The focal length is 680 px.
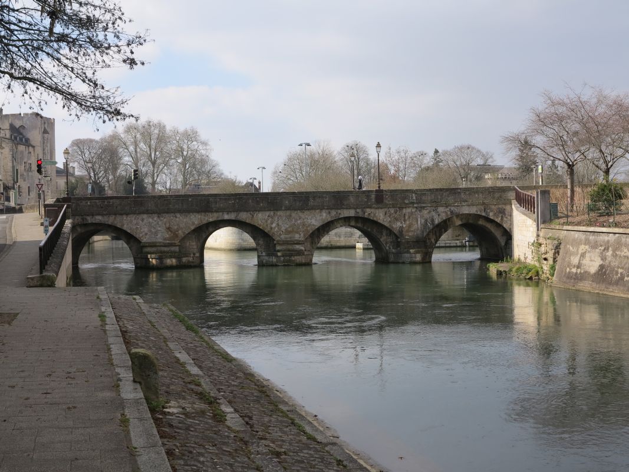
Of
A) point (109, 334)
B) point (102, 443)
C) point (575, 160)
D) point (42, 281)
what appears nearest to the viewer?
point (102, 443)

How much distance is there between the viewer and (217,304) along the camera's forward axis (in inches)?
864

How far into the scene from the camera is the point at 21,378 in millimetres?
7879

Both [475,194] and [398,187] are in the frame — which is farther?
[398,187]

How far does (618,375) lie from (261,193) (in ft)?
79.5

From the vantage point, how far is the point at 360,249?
47594 mm

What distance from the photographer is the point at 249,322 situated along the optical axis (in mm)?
18438

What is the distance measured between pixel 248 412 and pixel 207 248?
46416 mm

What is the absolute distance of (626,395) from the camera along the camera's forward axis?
10.8 m

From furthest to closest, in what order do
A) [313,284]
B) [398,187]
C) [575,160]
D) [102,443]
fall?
[398,187], [575,160], [313,284], [102,443]

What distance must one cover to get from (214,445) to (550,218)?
2535cm

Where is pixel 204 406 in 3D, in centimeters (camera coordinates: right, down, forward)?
(-134, 208, 831)

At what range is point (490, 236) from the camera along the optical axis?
37094 mm

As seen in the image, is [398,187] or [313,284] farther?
[398,187]

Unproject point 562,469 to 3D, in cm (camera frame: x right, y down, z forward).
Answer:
(290, 274, 801)

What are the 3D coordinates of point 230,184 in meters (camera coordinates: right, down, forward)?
(-8.31, -5.03, 67.38)

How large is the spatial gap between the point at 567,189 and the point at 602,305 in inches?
643

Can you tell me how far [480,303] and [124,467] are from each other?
17.6 m

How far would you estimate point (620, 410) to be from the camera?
10070mm

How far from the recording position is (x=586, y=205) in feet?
93.0

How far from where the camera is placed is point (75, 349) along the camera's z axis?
9.35 m

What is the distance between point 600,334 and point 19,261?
1647cm
